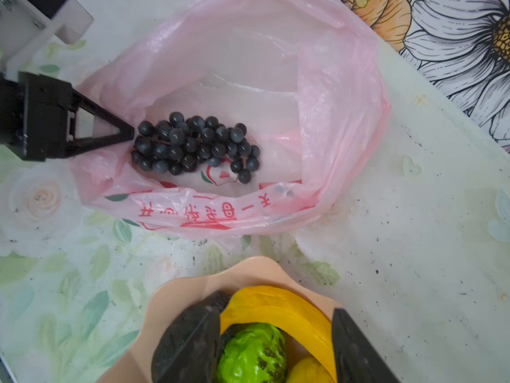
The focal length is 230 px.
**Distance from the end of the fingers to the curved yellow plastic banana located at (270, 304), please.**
12.8 cm.

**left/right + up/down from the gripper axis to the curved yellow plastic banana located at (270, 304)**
Left: 0.4 cm, down: 9.6 cm.

